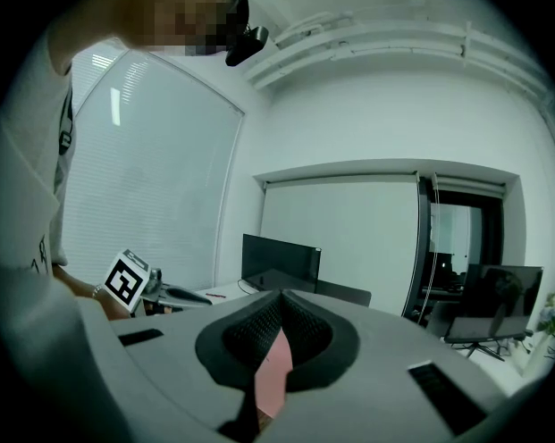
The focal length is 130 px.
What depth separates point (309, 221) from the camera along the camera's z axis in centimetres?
109.1

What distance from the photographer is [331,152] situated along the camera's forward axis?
896 millimetres

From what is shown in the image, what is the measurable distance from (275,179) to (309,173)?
1.234 feet

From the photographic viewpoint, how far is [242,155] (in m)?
1.219

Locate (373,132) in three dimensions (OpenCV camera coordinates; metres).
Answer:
(0.679, -0.635, 0.733)

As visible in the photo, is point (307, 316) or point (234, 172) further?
point (234, 172)

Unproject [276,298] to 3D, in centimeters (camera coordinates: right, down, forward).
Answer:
(-0.1, 6.0, 9.6)

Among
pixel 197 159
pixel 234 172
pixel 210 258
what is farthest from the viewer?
pixel 234 172

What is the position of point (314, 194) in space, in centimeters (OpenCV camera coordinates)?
(30.9, -23.0, 109.9)

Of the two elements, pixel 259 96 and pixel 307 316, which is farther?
pixel 259 96

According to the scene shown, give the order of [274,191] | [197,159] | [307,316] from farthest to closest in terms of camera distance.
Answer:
1. [274,191]
2. [197,159]
3. [307,316]

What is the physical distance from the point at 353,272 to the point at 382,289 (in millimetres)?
235

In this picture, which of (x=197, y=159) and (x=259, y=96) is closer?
(x=197, y=159)

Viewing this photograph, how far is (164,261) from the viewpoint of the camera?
30.35 inches

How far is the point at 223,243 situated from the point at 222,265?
207 mm

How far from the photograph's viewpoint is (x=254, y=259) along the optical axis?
96.4cm

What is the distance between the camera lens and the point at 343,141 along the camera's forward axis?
2.797 feet

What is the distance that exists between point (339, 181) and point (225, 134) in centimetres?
108.2

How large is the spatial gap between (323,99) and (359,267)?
151.7 centimetres

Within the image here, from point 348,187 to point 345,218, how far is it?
9.70 inches

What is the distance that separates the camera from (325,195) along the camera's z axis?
104.1 cm

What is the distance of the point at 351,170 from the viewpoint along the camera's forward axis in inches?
35.53

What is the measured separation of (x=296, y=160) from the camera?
105.7 centimetres
